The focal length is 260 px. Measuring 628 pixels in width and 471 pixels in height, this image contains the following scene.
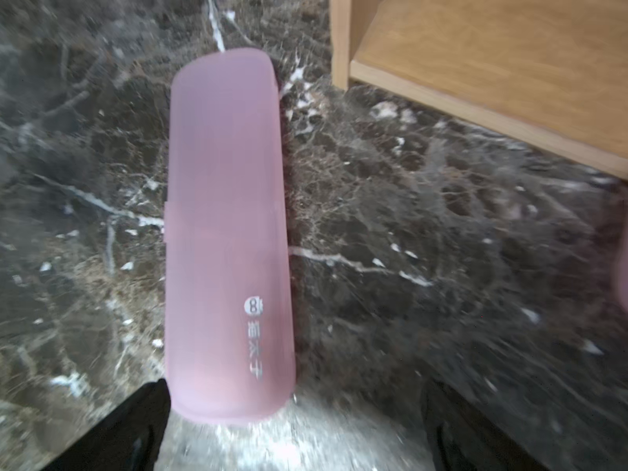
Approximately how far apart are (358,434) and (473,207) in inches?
5.35

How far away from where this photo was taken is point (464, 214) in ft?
0.531

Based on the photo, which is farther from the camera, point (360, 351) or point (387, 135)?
point (387, 135)

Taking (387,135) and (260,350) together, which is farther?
(387,135)

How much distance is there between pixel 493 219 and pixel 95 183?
274mm

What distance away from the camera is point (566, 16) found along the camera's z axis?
15.6 centimetres

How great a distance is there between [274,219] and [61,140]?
20.0 cm

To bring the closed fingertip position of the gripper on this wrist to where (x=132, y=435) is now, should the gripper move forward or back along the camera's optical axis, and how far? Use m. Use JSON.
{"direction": "back", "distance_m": 0.025}

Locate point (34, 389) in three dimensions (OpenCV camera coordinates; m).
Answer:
(-0.195, 0.100, 0.166)

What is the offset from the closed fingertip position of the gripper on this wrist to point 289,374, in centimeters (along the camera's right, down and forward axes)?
(-0.7, 2.2, 5.6)

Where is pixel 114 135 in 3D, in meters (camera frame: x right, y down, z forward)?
(-0.159, -0.074, 0.197)

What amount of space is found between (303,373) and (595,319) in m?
0.153

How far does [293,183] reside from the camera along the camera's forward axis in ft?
0.578

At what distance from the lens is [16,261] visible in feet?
0.609

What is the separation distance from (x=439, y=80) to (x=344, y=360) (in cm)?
15.7

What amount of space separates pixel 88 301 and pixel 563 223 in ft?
0.986

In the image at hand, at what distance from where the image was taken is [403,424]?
0.144 metres

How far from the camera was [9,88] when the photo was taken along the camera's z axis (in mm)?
219

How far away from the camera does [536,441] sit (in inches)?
5.45

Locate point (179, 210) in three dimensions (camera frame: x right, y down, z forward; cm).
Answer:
(-8.7, -1.5, 16.3)

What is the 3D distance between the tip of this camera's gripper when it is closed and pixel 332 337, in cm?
6.4

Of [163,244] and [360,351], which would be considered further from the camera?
[163,244]

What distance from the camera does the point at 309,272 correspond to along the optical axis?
164 millimetres

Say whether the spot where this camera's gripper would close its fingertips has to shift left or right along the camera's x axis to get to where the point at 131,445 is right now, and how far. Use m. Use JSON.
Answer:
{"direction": "left", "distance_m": 0.044}

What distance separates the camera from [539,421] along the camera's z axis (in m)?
0.140
